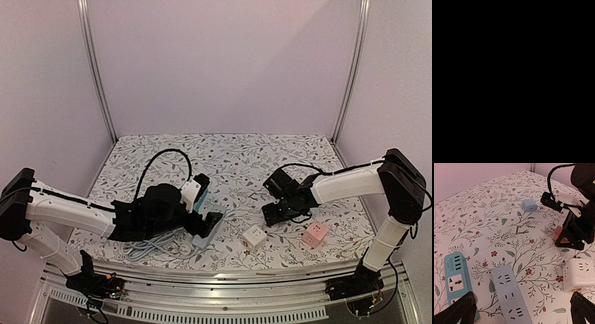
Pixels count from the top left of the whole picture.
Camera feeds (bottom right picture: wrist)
Determine whether the grey-blue power strip seen at [508, 295] or the teal power strip seen at [457, 279] is closer to the gripper's fingertip.
grey-blue power strip

How far from the tips of my gripper is the white cube socket seen at [579, 275]? [millimeters]
145

